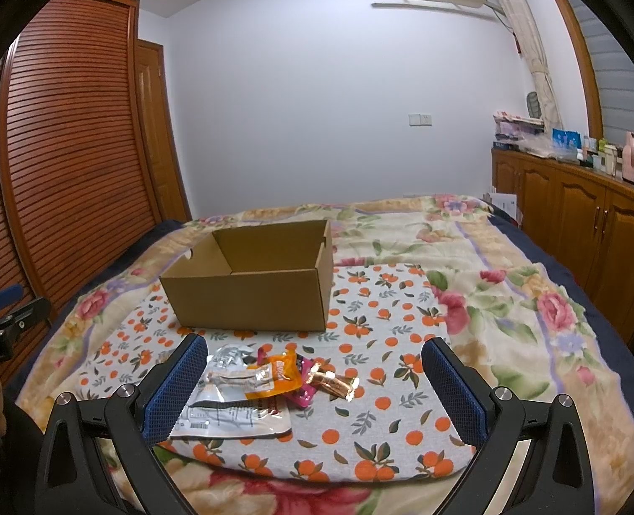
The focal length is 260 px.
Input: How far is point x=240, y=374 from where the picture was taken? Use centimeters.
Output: 30.5
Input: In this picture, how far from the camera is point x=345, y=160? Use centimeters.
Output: 181.0
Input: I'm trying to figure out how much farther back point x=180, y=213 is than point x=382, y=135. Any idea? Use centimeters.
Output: 29.6
